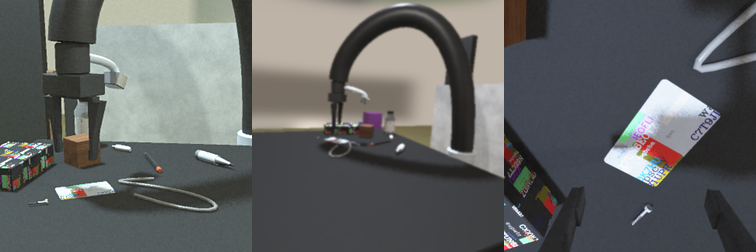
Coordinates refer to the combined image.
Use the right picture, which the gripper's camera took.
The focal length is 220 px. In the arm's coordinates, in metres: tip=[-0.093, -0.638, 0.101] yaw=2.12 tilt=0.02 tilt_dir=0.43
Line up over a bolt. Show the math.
Bolt: at (646, 209)
Spot straight below the gripper: (641, 142)
Error right in the image ≈ 0.007 m
Error up in the image ≈ -0.069 m
Image right, in the arm's axes = (cos(yaw), sin(yaw)) = (cos(2.12), sin(2.12)) = (-0.522, 0.853)
Image up, in the arm's axes = (-sin(yaw), cos(yaw)) = (-0.853, -0.522)
Move = error right × image right + error up × image up = 0.007 × (-0.522, 0.853) + (-0.069) × (-0.853, -0.522) = (0.055, 0.042) m
Goal = tip + move = (-0.093, -0.638) + (0.055, 0.042) = (-0.038, -0.596) m
Length of the move = √(0.055² + 0.042²) = 0.069 m
Already lined up (within 0.02 m)? 0.069 ≥ 0.02, so no
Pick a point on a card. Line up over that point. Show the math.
Card: at (661, 133)
Spot straight below the gripper: (641, 142)
Error right in the image ≈ 0.016 m
Error up in the image ≈ 0.009 m
Image right, in the arm's axes = (cos(yaw), sin(yaw)) = (cos(2.12), sin(2.12)) = (-0.522, 0.853)
Image up, in the arm's axes = (-sin(yaw), cos(yaw)) = (-0.853, -0.522)
Move = error right × image right + error up × image up = 0.016 × (-0.522, 0.853) + 0.009 × (-0.853, -0.522) = (-0.016, 0.009) m
Goal = tip + move = (-0.093, -0.638) + (-0.016, 0.009) = (-0.109, -0.629) m
Length of the move = √((-0.016)² + 0.009²) = 0.018 m
Already lined up (within 0.02 m)? 0.018 < 0.02, so yes
